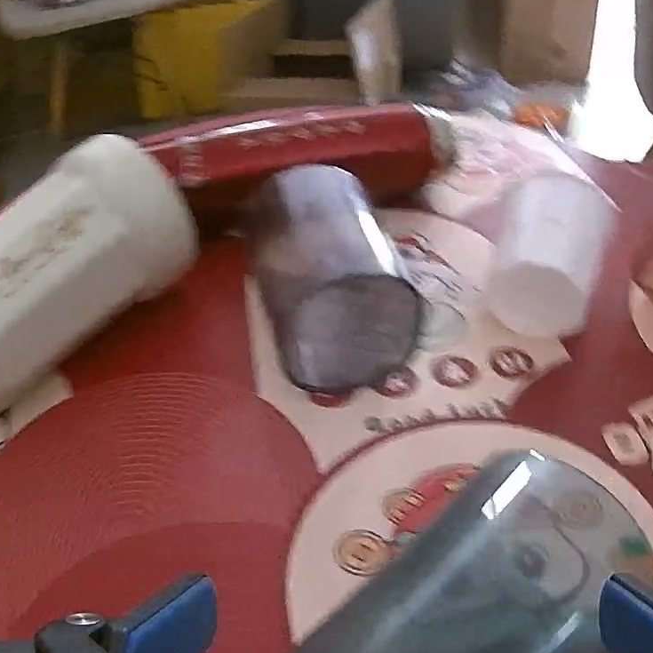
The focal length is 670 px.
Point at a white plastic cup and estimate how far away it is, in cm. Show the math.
Position in the image: (556, 229)
Opposite edges: (496, 244), (602, 266)
Size in pixels = sqrt((602 - 496)^2 + (266 - 244)^2) = 108 px
Actual size: about 5.1 cm
Depth = focal length * actual size / size in pixels = 670 * 5.1 / 108 = 31.6 cm
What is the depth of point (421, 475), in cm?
25.7
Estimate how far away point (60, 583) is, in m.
0.216
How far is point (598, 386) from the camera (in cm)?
29.5
